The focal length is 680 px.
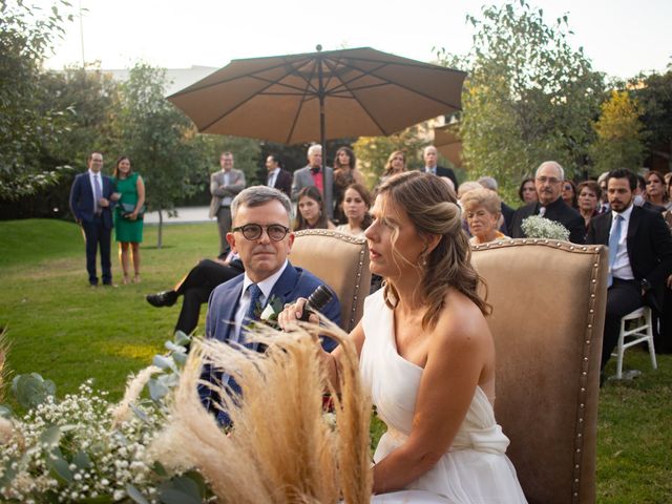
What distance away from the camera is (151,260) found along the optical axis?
17.0 metres

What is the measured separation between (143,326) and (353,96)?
408 centimetres

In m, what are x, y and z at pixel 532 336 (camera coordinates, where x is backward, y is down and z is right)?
(-2.53, 0.31, 0.73)

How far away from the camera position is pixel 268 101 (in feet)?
29.8

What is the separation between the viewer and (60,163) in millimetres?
29250

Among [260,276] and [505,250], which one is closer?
[505,250]

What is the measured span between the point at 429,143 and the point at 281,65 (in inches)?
1072

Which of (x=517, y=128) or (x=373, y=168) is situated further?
(x=373, y=168)

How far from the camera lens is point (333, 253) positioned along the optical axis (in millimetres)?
3791

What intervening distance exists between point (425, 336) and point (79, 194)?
11496 millimetres

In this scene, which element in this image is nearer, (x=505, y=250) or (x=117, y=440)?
(x=117, y=440)

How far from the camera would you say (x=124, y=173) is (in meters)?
13.1

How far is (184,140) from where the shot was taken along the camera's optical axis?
76.3 ft

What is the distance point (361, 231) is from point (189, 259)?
10.6 metres

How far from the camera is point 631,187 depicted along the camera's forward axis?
6.82 metres

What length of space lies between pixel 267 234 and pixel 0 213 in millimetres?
29334

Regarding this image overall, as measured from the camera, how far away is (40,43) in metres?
7.54

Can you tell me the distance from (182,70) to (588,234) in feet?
186

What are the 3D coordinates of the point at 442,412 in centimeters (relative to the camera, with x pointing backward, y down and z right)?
(-213, 50, 33)

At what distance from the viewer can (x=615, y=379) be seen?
6508 millimetres

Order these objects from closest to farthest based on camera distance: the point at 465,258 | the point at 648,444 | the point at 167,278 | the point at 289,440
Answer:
the point at 289,440
the point at 465,258
the point at 648,444
the point at 167,278

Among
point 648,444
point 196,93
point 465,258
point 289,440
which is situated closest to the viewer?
point 289,440

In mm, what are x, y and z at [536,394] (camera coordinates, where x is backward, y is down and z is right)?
(-2504, 521, 733)
